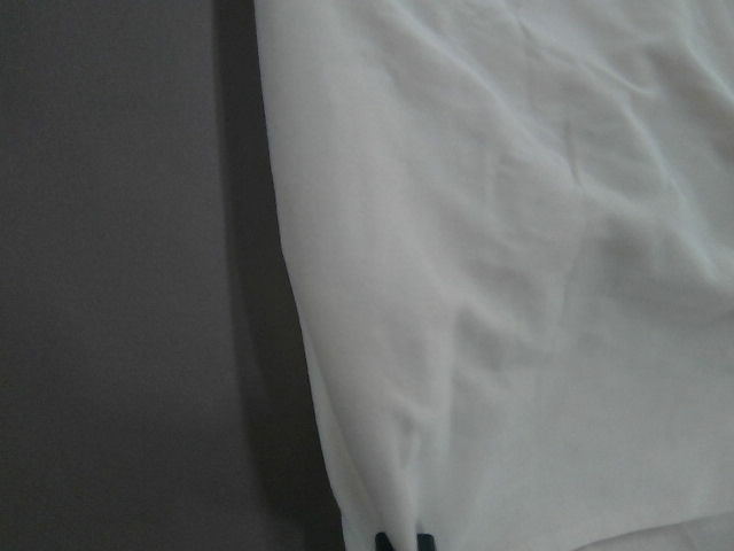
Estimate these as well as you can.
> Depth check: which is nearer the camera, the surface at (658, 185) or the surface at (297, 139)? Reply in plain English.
Of the surface at (658, 185) and the surface at (297, 139), the shallower in depth is the surface at (297, 139).
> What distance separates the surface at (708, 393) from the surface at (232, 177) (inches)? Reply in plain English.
Between the surface at (708, 393) and the surface at (232, 177), the distance is 7.7 inches.
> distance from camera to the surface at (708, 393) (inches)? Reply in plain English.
The estimated depth of the surface at (708, 393) from the camera is 8.2 inches.
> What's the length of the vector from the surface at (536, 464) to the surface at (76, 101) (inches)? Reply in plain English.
The surface at (76, 101) lies at a distance from the surface at (536, 464) of about 7.2 inches.
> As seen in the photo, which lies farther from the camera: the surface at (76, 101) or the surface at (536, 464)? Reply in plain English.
Given the surface at (76, 101) and the surface at (536, 464), the farther one from the lens is the surface at (536, 464).
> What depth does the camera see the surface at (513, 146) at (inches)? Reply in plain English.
Relative to the camera, the surface at (513, 146) sits at a depth of 7.5 inches.
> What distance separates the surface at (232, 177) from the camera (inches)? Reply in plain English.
From where the picture was taken, the surface at (232, 177) is about 6.4 inches away.
